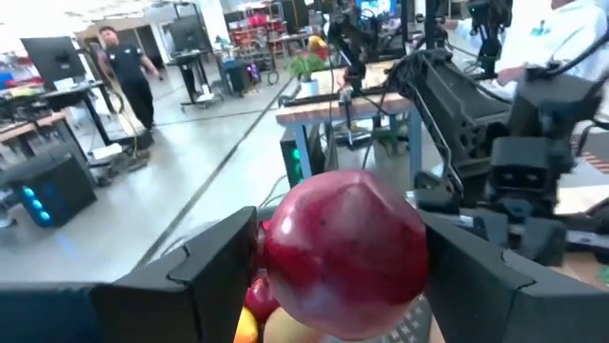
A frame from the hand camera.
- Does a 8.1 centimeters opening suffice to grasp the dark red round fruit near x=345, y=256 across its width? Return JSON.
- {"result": true}
